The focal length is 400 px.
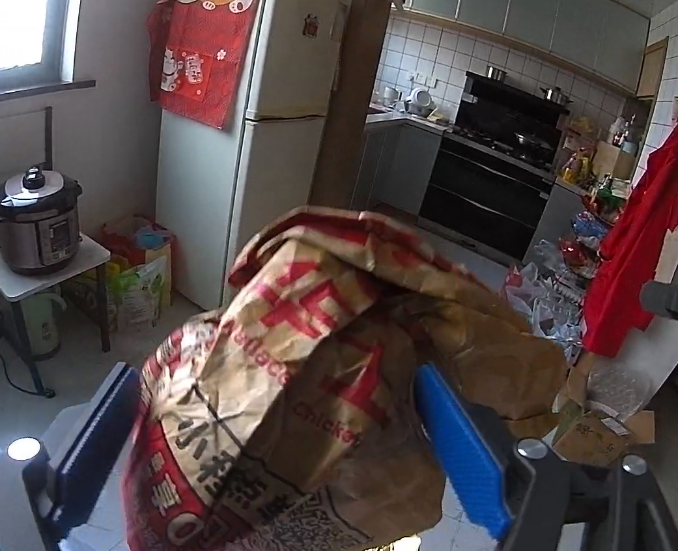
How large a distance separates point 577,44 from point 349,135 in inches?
84.27

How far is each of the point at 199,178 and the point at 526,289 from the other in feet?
5.935

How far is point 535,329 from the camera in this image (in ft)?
5.848

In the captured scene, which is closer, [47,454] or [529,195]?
[47,454]

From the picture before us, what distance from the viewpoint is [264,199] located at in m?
1.432

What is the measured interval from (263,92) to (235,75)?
0.109 metres

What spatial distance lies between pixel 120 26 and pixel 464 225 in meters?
2.594

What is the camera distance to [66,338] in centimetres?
125.6

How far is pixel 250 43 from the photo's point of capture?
42.33 inches

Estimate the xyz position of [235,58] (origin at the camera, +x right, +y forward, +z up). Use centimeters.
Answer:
(-31.0, 111.3, 69.1)

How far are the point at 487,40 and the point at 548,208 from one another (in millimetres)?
1464

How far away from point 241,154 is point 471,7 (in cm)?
247.3

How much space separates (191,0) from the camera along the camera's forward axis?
1.093 m

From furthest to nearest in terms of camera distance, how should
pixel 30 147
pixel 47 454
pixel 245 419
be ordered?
pixel 30 147
pixel 245 419
pixel 47 454

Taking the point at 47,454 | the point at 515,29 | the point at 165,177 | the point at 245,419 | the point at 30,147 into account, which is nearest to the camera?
the point at 47,454

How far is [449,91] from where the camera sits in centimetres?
308.4

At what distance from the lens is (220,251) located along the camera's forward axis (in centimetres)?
145.2

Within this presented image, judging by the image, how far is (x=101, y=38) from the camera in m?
1.059

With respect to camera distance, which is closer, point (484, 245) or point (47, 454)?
point (47, 454)

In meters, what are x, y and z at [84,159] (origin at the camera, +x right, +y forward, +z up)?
(-0.945, 1.245, 0.441)

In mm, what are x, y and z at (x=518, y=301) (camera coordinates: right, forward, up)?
(999, 2060, -145)

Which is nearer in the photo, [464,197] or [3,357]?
[3,357]

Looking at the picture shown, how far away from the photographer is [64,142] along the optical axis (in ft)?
3.722
